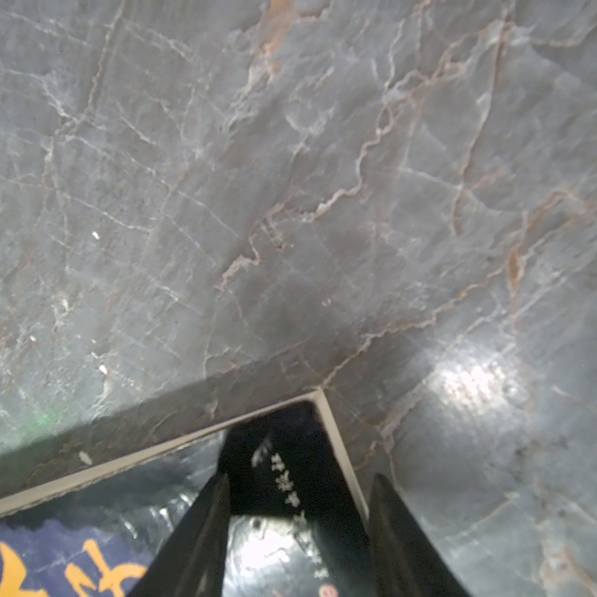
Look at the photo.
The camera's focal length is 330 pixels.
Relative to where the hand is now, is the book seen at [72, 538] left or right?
Left, that's it.
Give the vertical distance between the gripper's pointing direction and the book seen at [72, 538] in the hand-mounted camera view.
Approximately 0.037m down.
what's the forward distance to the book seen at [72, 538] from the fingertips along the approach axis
About 0.008m along the axis.
